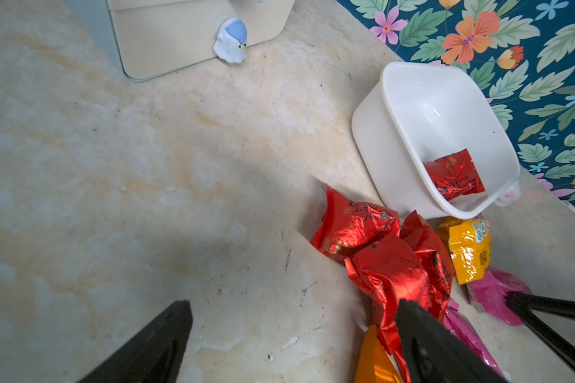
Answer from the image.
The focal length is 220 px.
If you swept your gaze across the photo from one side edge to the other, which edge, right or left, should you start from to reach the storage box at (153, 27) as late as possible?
right
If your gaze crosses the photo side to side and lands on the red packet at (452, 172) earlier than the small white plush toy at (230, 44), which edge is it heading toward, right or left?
left
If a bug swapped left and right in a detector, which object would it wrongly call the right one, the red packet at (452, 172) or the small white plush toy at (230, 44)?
the small white plush toy
